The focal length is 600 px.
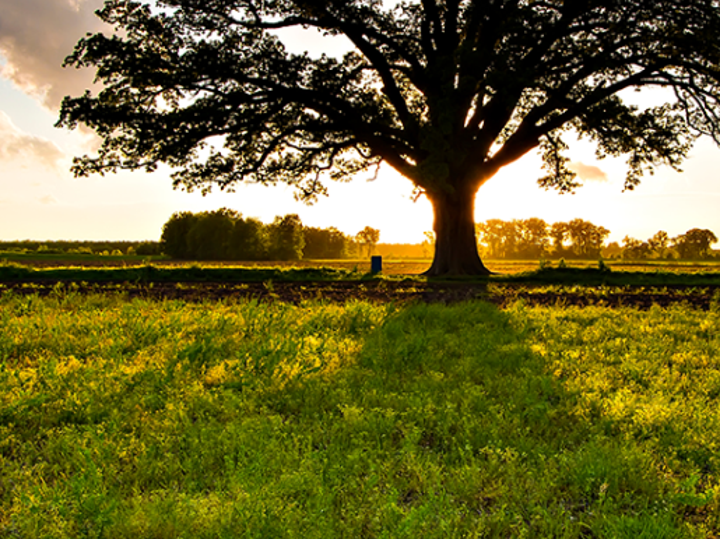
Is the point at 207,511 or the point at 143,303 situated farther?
the point at 143,303

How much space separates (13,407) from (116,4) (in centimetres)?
2141

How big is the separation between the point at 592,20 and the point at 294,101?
39.2ft

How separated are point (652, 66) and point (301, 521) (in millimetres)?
22543

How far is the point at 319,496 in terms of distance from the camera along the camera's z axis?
12.4ft

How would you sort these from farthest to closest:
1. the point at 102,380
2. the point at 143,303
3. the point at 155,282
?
1. the point at 155,282
2. the point at 143,303
3. the point at 102,380

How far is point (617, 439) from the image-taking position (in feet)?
14.8

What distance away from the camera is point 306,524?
3.50 metres

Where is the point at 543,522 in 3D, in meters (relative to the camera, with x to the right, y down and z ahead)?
(1.04, 1.41, 3.38)

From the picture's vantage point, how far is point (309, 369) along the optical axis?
6.97 meters

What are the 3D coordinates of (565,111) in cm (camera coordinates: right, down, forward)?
(839, -651, 2293)

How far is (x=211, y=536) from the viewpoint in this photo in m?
3.57

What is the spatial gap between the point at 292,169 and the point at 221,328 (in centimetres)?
1715

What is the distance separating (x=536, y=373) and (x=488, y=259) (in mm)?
46080

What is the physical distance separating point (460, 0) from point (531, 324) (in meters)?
19.1

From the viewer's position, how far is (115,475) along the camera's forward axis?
181 inches

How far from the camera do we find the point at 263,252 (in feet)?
156

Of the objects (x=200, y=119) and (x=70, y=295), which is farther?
(x=200, y=119)

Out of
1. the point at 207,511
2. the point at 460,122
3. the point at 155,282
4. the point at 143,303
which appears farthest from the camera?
the point at 460,122

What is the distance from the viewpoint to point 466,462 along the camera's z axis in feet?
14.2

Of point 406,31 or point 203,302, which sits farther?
point 406,31

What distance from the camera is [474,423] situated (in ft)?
16.4

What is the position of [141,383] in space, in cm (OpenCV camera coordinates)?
(-209, 109, 679)
